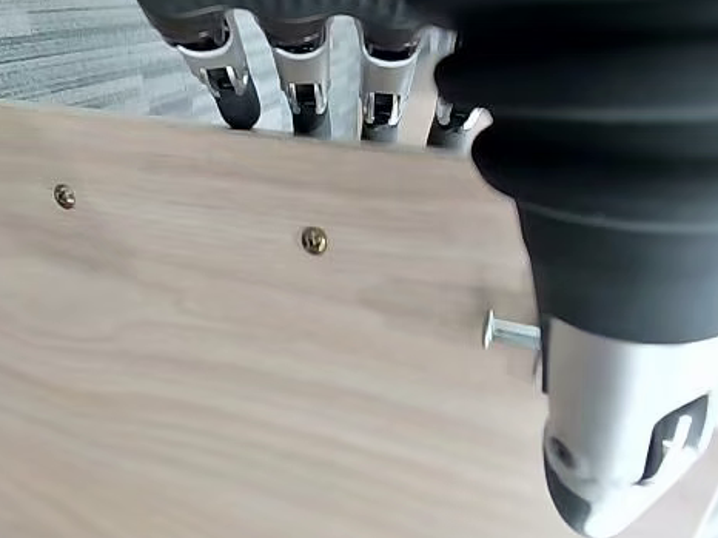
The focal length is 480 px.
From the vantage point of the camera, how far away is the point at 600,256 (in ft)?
0.187

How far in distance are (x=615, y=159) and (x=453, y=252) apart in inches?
3.18

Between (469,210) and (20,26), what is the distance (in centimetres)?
86.1

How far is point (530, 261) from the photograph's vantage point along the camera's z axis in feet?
0.224

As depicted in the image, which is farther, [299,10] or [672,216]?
[299,10]

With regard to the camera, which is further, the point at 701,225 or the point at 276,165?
the point at 276,165

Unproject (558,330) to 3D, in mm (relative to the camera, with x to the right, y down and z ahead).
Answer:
(28, 9, 69)

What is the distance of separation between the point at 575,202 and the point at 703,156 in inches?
0.47

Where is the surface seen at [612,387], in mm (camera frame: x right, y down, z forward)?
(34, 16, 66)

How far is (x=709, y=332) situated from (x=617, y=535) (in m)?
0.116

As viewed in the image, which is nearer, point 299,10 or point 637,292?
point 637,292

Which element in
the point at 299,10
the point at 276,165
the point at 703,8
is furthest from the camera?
the point at 276,165

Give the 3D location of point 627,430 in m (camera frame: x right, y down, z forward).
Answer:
(0.038, 0.023, 0.070)

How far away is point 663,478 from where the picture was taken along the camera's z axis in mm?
76

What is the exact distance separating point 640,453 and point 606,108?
2.08 inches

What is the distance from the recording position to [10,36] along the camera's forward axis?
27.43 inches

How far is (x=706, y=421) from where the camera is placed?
70 millimetres

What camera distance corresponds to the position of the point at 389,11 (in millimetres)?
72

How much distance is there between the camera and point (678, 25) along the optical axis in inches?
1.69

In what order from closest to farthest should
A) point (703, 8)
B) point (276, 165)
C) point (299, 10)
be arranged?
point (703, 8)
point (299, 10)
point (276, 165)

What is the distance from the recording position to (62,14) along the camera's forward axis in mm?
769

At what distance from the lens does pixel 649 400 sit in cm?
6.6
